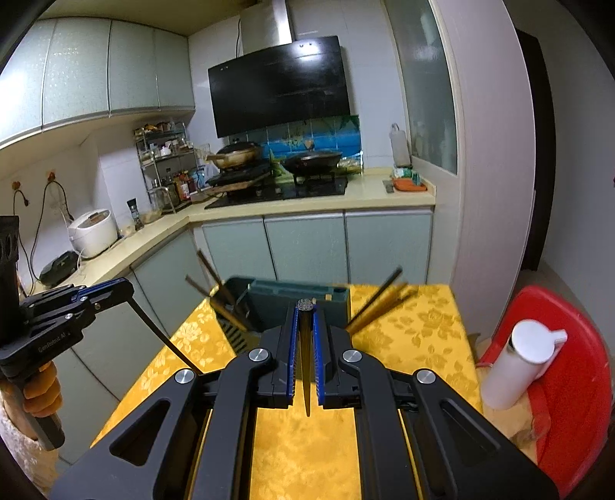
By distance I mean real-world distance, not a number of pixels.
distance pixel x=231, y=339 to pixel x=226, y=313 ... 9.5cm
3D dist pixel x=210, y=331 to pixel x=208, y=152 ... 144.3cm
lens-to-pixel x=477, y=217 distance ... 59.2cm
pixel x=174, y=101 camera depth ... 114.6cm
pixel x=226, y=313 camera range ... 30.7cm
